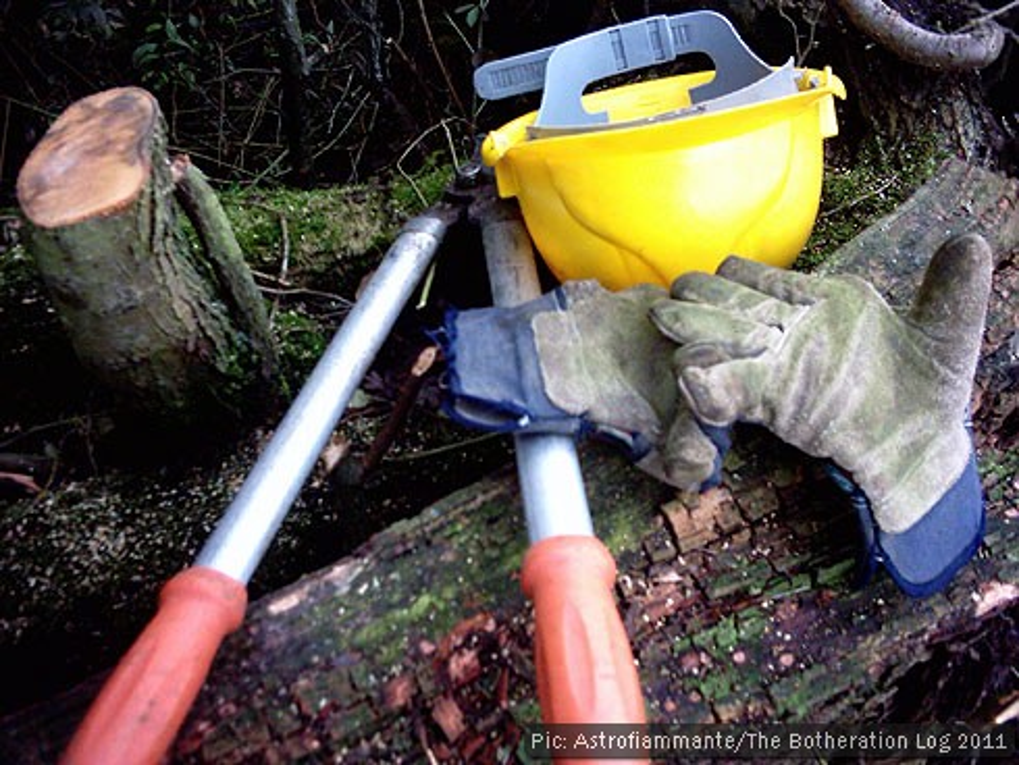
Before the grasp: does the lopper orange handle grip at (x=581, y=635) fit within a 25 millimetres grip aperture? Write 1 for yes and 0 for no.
0
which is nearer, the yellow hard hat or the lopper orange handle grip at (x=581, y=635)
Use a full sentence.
Of the yellow hard hat and the lopper orange handle grip at (x=581, y=635), the shallower in depth is the lopper orange handle grip.
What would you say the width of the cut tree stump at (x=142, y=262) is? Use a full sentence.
The real-world width of the cut tree stump at (x=142, y=262) is close to 119 millimetres.
